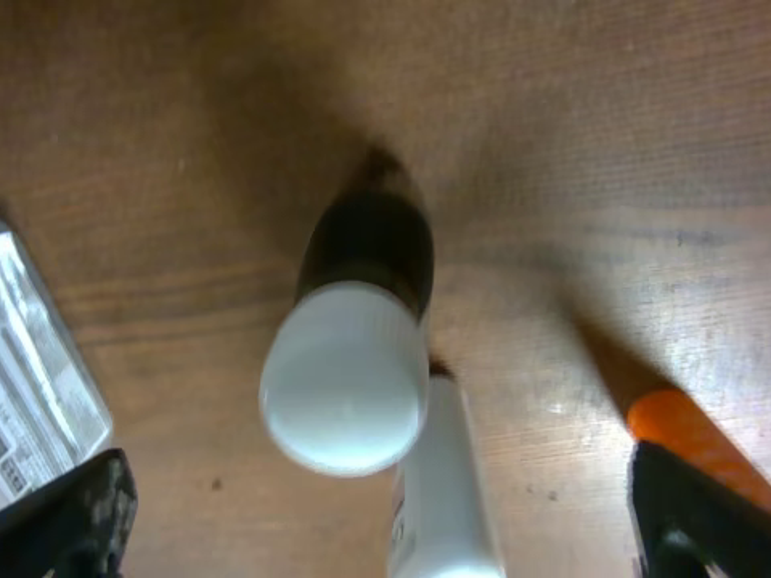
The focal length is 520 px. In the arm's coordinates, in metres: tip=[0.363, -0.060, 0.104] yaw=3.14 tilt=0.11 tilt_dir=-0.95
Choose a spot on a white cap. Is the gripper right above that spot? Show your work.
White cap: pixel (342, 384)
Where the gripper would land: (360, 478)
Offset right in the image: about -0.003 m
Offset up in the image: about 0.020 m
Image right, in the arm's axes = (cos(yaw), sin(yaw)) = (cos(3.14), sin(3.14)) = (-1.000, 0.002)
Image up, in the arm's axes = (-sin(yaw), cos(yaw)) = (-0.002, -1.000)
Move = offset right * image right + offset up * image up = -0.003 * (-1.000, 0.002) + 0.020 * (-0.002, -1.000) = (0.003, -0.020) m
Goal = tip + move = (0.363, -0.060) + (0.003, -0.020) = (0.366, -0.080) m
Distance to move = sqrt(0.003^2 + (-0.020)^2) = 0.02022 m
Lined up (within 0.02 m)? 0.02022 >= 0.02, so no
